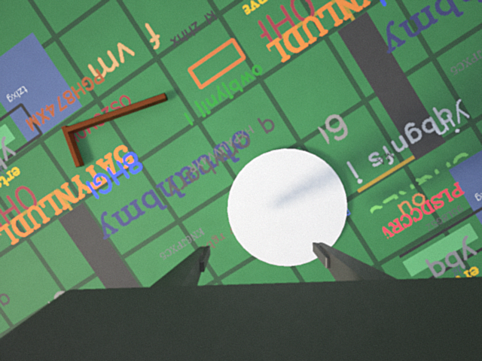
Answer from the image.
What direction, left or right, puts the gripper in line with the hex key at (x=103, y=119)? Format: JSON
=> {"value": "left"}
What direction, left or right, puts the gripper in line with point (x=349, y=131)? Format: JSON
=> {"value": "right"}
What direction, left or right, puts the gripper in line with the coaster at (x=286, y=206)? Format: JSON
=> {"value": "right"}
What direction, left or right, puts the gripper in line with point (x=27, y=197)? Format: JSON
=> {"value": "left"}
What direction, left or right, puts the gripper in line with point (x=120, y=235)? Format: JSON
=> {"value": "left"}
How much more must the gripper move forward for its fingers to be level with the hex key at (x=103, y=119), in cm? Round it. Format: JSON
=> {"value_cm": 3}
